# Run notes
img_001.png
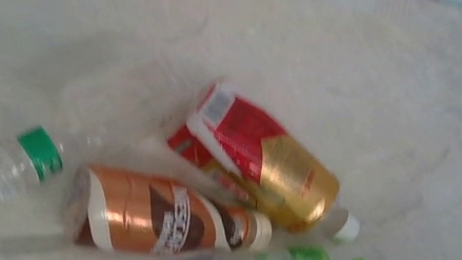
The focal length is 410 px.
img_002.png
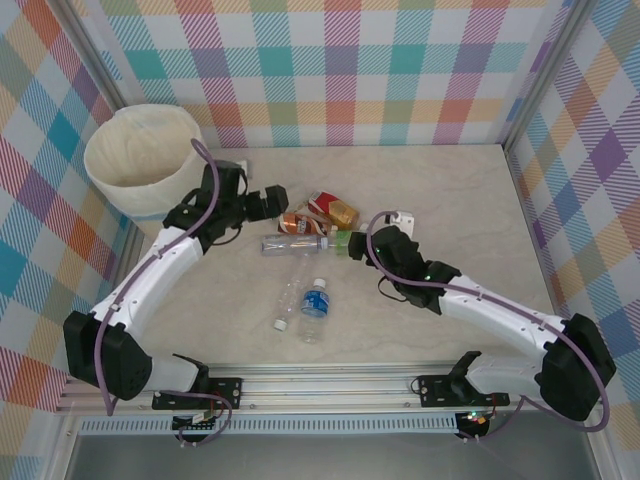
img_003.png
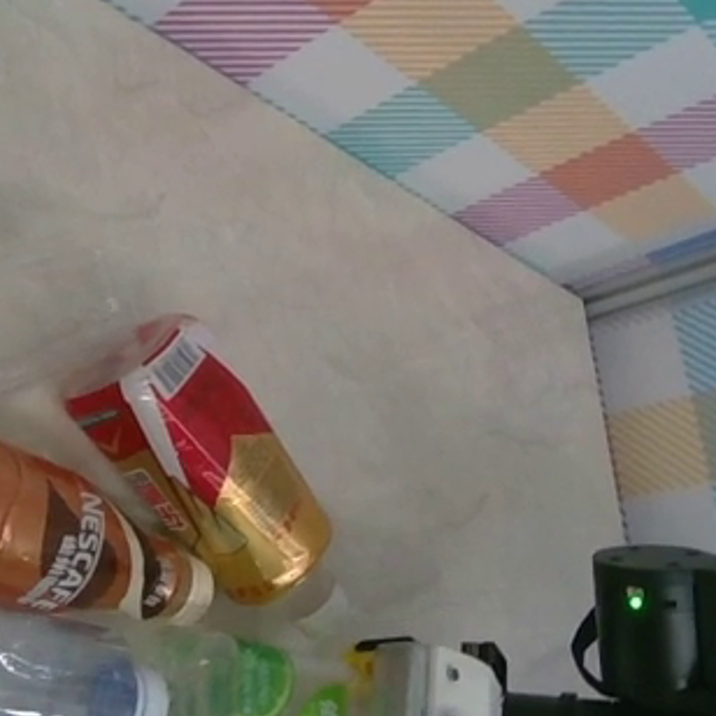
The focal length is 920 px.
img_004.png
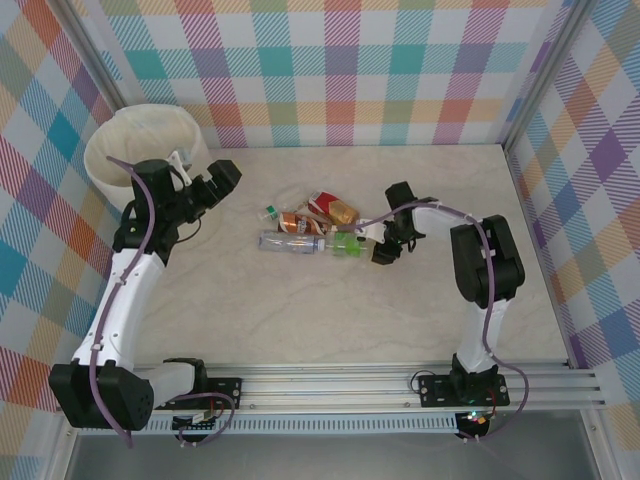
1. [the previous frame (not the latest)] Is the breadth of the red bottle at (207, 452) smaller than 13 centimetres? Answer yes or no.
Yes.
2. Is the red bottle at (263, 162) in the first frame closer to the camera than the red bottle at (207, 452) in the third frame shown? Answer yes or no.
Yes.
